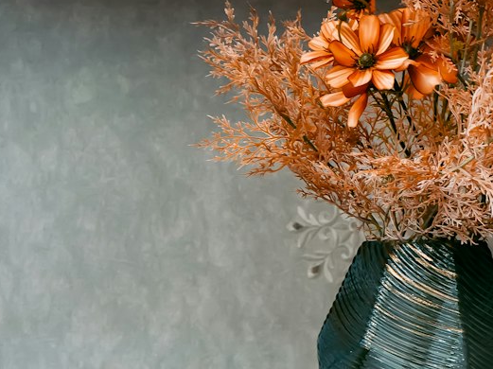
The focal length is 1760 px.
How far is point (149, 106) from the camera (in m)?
1.828
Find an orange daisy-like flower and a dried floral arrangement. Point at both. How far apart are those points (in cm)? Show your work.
Orange daisy-like flower: at (361, 63), depth ≈ 147.1 cm
Dried floral arrangement: at (462, 48), depth ≈ 153.0 cm
Gap in the image plane ≈ 8.6 cm
Depth gap = 153.0 - 147.1 = 5.9 cm
Total distance = √(gap in the image plane² + depth gap²) = √(8.6² + 5.9²) = 10.4 cm
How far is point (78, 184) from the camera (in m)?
1.820
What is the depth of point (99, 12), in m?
1.837
